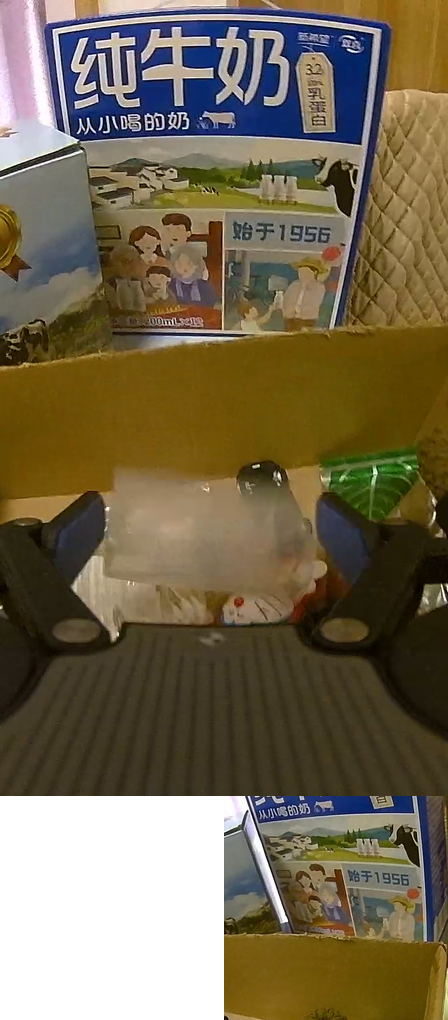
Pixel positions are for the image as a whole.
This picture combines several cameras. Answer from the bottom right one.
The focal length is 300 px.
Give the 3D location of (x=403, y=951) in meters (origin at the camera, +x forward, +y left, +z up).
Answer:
(0.217, -0.049, -0.031)

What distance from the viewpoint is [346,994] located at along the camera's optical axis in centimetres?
26.3

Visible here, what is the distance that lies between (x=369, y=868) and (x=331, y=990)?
152 millimetres

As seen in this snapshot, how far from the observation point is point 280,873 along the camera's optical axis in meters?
0.42

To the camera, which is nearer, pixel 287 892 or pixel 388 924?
pixel 388 924

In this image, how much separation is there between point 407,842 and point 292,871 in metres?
0.17

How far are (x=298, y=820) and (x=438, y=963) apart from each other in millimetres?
247

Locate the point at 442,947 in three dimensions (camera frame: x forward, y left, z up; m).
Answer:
(0.201, -0.073, -0.024)

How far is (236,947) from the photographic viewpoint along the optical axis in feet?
0.91

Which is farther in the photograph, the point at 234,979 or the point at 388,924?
the point at 388,924

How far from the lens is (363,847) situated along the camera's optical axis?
0.34 m

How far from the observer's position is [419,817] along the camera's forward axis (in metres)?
0.29

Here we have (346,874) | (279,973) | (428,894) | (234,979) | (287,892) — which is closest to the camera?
(279,973)

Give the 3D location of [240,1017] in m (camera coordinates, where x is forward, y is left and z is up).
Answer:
(0.344, 0.118, -0.132)

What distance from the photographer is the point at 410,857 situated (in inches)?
12.55

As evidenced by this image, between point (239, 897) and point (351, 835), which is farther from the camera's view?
point (239, 897)

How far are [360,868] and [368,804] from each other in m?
0.08

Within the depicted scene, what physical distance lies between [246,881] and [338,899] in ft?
0.39

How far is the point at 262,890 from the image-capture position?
37.6cm

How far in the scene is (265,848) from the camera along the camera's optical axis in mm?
410

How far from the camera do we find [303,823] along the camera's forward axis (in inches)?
14.09

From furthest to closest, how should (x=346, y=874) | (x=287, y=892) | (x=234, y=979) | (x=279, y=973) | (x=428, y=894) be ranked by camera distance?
(x=287, y=892), (x=346, y=874), (x=428, y=894), (x=234, y=979), (x=279, y=973)

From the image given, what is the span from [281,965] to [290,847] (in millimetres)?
178
